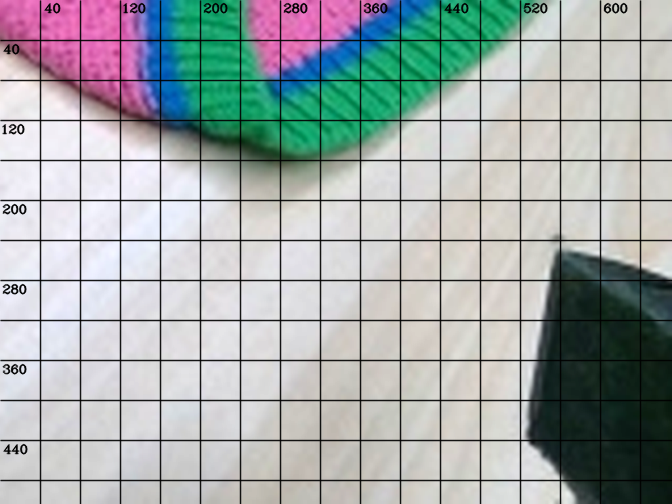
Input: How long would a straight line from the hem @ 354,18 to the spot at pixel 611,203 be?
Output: approximately 67 mm
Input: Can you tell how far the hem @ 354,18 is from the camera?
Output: approximately 210 mm
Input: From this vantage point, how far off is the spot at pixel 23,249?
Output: approximately 157 mm
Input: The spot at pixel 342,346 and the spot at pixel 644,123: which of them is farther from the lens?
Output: the spot at pixel 644,123
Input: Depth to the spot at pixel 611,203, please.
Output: approximately 201 mm
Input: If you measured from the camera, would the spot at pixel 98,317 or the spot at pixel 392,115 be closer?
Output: the spot at pixel 98,317
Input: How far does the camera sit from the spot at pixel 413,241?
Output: approximately 182 mm
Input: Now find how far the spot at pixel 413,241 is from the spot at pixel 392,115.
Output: approximately 29 mm
